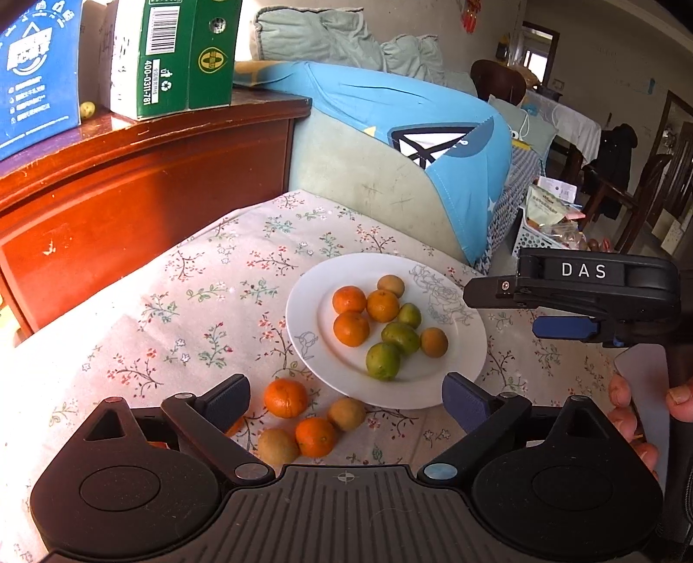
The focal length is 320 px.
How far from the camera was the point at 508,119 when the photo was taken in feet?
4.72

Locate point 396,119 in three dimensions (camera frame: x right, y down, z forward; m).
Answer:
(0.064, -0.236, 0.374)

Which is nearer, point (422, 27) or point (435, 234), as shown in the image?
point (435, 234)

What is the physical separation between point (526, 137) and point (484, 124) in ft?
4.97

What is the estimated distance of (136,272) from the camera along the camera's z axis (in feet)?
1.06

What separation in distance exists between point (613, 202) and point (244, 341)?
2522mm

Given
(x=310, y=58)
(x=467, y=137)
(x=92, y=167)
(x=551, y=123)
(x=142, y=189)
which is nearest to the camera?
(x=92, y=167)

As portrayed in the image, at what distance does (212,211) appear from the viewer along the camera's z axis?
16.03 inches

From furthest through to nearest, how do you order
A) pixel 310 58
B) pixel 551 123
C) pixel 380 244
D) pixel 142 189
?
pixel 551 123, pixel 310 58, pixel 380 244, pixel 142 189

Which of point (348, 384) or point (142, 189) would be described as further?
point (142, 189)

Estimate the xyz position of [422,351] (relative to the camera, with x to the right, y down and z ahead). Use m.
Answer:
(0.071, 0.049, 0.300)

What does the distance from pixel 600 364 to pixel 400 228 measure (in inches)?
13.65

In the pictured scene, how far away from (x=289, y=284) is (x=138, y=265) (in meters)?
0.20

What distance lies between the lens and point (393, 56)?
2.787 ft

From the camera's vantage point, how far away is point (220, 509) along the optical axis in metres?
0.05

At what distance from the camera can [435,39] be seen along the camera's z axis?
1054 mm

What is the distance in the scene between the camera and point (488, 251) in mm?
496

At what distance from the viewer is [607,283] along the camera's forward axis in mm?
107

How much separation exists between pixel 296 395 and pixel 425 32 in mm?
1663

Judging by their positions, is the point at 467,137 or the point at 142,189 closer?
the point at 142,189

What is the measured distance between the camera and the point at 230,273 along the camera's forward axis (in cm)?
35.1

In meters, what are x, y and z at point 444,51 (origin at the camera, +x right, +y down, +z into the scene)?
(0.532, -1.359, 1.328)

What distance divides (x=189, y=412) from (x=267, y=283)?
273mm
